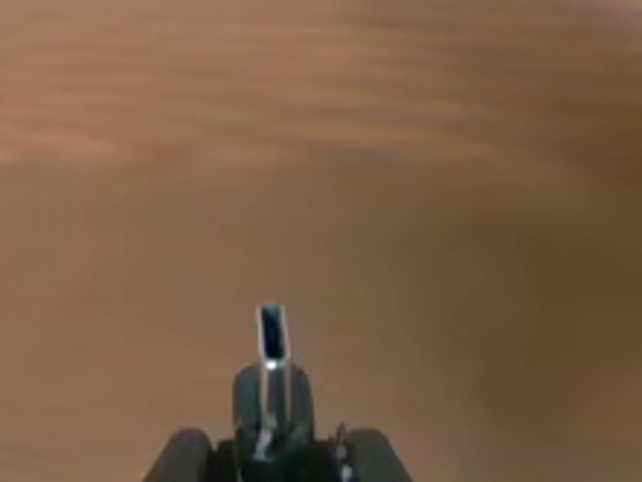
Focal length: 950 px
Query: In this picture, how far from the camera is pixel [541, 71]? Reply in plain English.
Result: I'd say 389 mm.
Query: From where this photo was taken, how far away is pixel [472, 198]? Reply in plain English.
Result: Roughly 372 mm.
Query: Does pixel [216, 268] fall at a range of less than 900 mm from the camera?
Result: Yes
Query: What's the camera depth reading for pixel [335, 42]? Reply in plain English.
Result: Pixel [335, 42] sits about 411 mm away.
Query: How far away from the viewer does pixel [1, 117] sit? Reply in plain English.
Result: 424 mm.
